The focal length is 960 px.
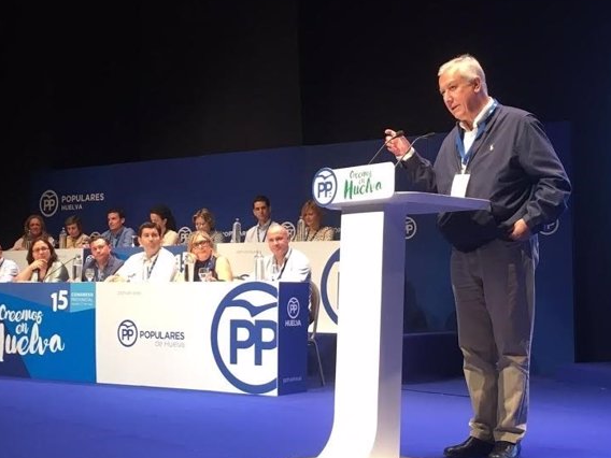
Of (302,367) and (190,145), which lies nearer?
(302,367)

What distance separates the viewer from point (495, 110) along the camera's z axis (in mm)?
3514

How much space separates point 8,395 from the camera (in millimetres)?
5889

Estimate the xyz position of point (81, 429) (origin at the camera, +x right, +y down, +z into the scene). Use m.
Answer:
(-1.03, 0.92, 4.41)

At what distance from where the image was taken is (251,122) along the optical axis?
9.65 metres

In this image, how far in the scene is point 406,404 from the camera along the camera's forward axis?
17.6ft

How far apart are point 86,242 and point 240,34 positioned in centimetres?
260

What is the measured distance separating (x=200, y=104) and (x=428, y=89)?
2.97m

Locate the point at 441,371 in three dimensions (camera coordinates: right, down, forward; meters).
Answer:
(0.99, 1.04, 7.04)

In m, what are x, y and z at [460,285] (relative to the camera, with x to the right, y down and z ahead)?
(0.57, 0.21, 3.54)

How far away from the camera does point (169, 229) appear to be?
28.7 ft

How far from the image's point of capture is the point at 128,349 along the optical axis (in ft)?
21.4

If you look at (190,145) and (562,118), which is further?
(190,145)

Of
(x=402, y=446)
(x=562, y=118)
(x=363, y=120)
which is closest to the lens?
(x=402, y=446)

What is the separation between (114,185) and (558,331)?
17.3 feet

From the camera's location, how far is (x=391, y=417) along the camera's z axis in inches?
123

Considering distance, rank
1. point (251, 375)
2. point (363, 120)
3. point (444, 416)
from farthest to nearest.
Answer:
point (363, 120) > point (251, 375) > point (444, 416)

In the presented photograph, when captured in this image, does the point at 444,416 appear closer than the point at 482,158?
No

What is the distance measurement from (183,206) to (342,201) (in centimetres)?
679

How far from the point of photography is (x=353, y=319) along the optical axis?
3.21 metres

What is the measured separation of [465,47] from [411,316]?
2230mm

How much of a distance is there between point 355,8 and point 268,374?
13.3 feet

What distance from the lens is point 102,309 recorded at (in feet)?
21.9
